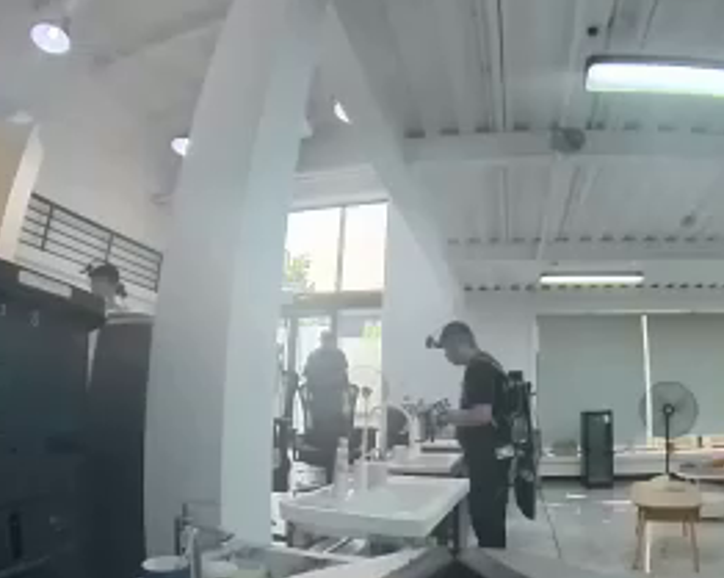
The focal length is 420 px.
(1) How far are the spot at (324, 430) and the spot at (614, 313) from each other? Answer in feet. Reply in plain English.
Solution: A string stretched from the spot at (324, 430) to the spot at (614, 313) would measure 14.5 feet.
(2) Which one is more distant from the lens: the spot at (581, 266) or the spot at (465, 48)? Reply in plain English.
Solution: Between the spot at (581, 266) and the spot at (465, 48), the greater distance from the camera belongs to the spot at (581, 266).
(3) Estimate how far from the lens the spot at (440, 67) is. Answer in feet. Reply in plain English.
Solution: Looking through the camera, the spot at (440, 67) is about 7.3 feet away.
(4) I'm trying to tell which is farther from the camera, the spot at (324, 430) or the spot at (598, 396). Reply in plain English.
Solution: For the spot at (324, 430) versus the spot at (598, 396), the deeper object is the spot at (598, 396).
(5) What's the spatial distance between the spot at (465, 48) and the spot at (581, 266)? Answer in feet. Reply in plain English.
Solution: The actual distance between the spot at (465, 48) and the spot at (581, 266) is close to 10.5 feet.
